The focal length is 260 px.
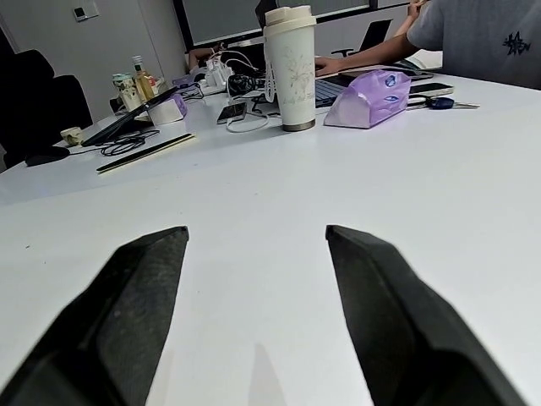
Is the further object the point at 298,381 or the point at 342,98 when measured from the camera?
the point at 342,98

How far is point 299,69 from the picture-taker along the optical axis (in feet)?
1.332

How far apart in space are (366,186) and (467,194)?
91 mm

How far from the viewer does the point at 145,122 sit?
0.786m

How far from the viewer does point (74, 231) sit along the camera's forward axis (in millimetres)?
307

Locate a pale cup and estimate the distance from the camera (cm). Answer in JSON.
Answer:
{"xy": [289, 68], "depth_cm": 41.0}

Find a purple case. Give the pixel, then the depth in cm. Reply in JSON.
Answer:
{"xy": [367, 97], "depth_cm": 40.5}

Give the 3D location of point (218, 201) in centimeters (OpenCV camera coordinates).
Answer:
(-5.9, -1.9, 31.3)

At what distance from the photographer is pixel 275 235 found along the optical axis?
0.785 feet

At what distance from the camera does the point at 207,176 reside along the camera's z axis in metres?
0.384

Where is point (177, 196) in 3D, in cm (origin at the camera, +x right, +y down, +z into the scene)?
(-12.0, -2.7, 34.3)

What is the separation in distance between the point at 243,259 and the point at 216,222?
7.0 centimetres

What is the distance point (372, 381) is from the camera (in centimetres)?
6.7

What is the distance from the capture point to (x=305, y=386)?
0.432 feet

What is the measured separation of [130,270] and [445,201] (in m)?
0.268

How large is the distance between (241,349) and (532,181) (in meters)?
0.308

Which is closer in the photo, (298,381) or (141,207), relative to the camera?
(298,381)

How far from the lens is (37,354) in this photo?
0.156 ft
